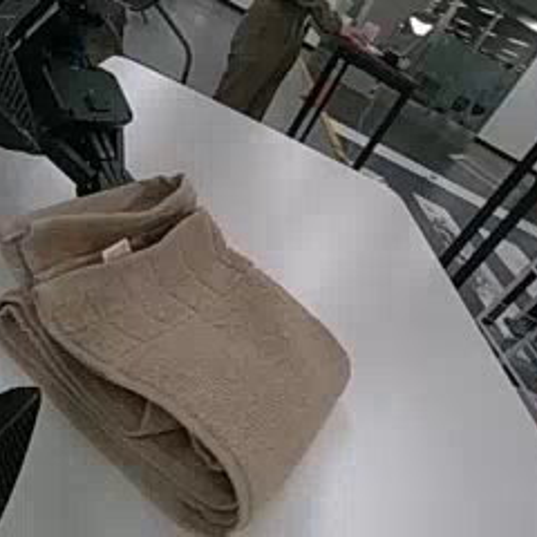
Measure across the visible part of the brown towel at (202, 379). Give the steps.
Real size ≈ 19.3 cm
Edge pixels: (64, 244), (291, 466)
Size in the image = √((291 − 64)² + (466 − 244)²) = 318 px
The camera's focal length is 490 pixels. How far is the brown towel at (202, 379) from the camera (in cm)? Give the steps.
Distance from the camera = focal length × real size / size in the image = 490 × 19.3 / 318 = 29.7 cm
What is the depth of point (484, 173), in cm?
709.1
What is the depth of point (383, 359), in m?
0.451
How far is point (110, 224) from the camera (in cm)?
32.4
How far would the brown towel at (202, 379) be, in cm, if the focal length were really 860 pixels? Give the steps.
Distance from the camera = focal length × real size / size in the image = 860 × 19.3 / 318 = 52.2 cm
